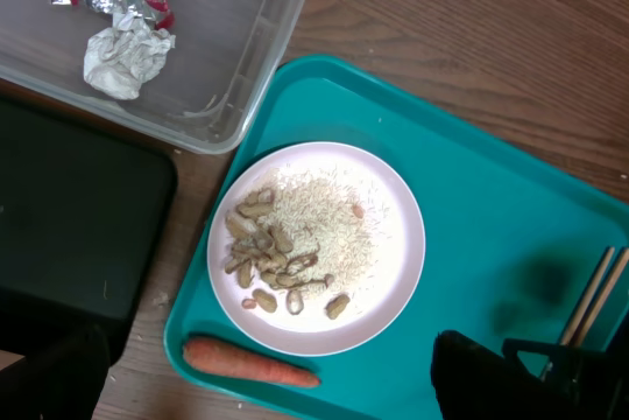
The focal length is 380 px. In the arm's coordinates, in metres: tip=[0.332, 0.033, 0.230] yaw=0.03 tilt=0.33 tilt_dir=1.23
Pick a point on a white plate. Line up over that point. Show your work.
White plate: at (312, 337)
Where the gripper would land: (237, 210)
Error right in the image: about 0.067 m
Error up in the image: about -0.117 m
Image right, in the arm's axes = (cos(yaw), sin(yaw)) = (cos(0.03), sin(0.03)) = (1.000, 0.030)
Image up, in the arm's axes = (-sin(yaw), cos(yaw)) = (-0.030, 1.000)
Move = error right * image right + error up * image up = 0.067 * (1.000, 0.030) + (-0.117) * (-0.030, 1.000) = (0.071, -0.115) m
Target = tip + move = (0.332, 0.033) + (0.071, -0.115) = (0.403, -0.082) m
Length of the move = sqrt(0.071^2 + (-0.115)^2) = 0.135 m
Already lined up (within 0.02 m)? 0.135 >= 0.02, so no
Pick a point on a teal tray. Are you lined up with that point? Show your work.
Teal tray: at (522, 225)
Where the gripper would land: (237, 210)
Error right in the image: about 0.270 m
Error up in the image: about -0.018 m
Image right, in the arm's axes = (cos(yaw), sin(yaw)) = (cos(0.03), sin(0.03)) = (1.000, 0.030)
Image up, in the arm's axes = (-sin(yaw), cos(yaw)) = (-0.030, 1.000)
Move = error right * image right + error up * image up = 0.270 * (1.000, 0.030) + (-0.018) * (-0.030, 1.000) = (0.271, -0.010) m
Target = tip + move = (0.332, 0.033) + (0.271, -0.010) = (0.603, 0.023) m
Length of the move = sqrt(0.271^2 + (-0.010)^2) = 0.271 m
Lined up (within 0.02 m)? 0.271 >= 0.02, so no
